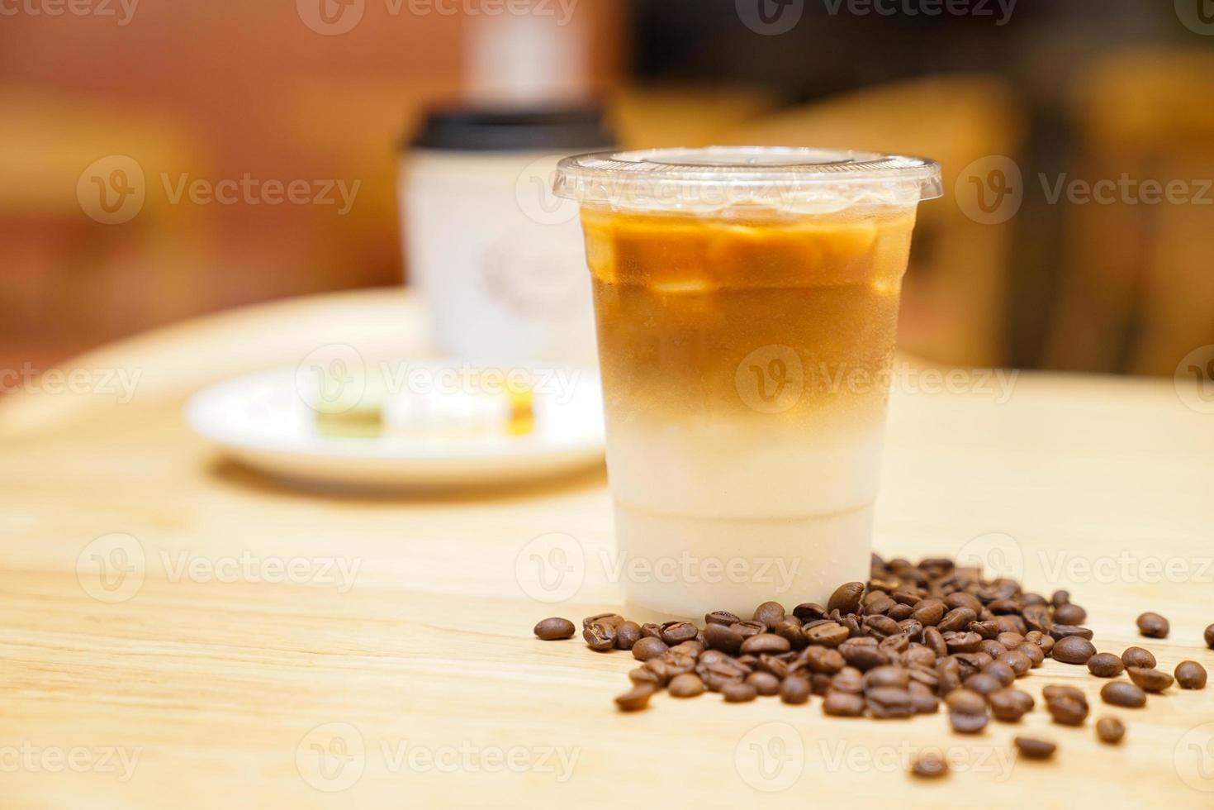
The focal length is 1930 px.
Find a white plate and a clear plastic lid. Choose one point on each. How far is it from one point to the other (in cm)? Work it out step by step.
White plate: pixel (397, 459), depth ≈ 64.2 cm
Clear plastic lid: pixel (748, 178), depth ≈ 49.4 cm
Gap in the image plane ≈ 13.0 cm
Depth gap = 64.2 - 49.4 = 14.8 cm
Straight-line distance = √(gap in the image plane² + depth gap²) = √(13.0² + 14.8²) = 19.7 cm
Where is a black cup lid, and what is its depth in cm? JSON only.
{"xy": [513, 129], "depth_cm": 81.1}
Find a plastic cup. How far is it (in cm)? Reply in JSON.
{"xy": [746, 362], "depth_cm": 50.5}
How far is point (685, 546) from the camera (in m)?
0.52
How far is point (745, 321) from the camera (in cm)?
50.3
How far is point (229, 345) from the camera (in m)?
0.90
